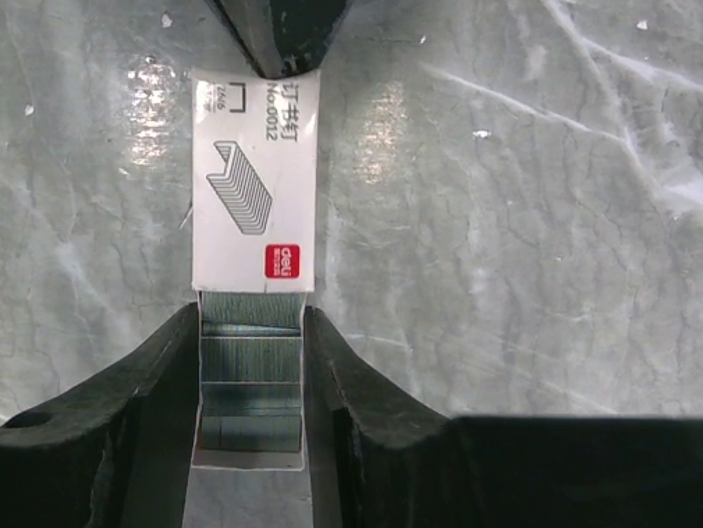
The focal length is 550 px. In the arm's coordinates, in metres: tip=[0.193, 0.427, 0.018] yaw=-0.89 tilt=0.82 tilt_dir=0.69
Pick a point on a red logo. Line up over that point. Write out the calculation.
Red logo: at (283, 257)
Spot straight below the gripper: (250, 322)
Gap right in the image ≈ 0.009 m
Gap up in the image ≈ 0.019 m
Image right, in the arm's axes = (cos(yaw), sin(yaw)) = (cos(-0.89), sin(-0.89)) = (0.629, -0.777)
Image up, in the arm's axes = (-sin(yaw), cos(yaw)) = (0.777, 0.629)
Move = gap right × image right + gap up × image up = 0.009 × (0.629, -0.777) + 0.019 × (0.777, 0.629) = (0.020, 0.005) m
Goal = tip + move = (0.193, 0.427) + (0.020, 0.005) = (0.213, 0.432) m
Distance to move = √(0.020² + 0.005²) = 0.021 m
Lined up already (within 0.02 m)? 0.021 ≥ 0.02, so no
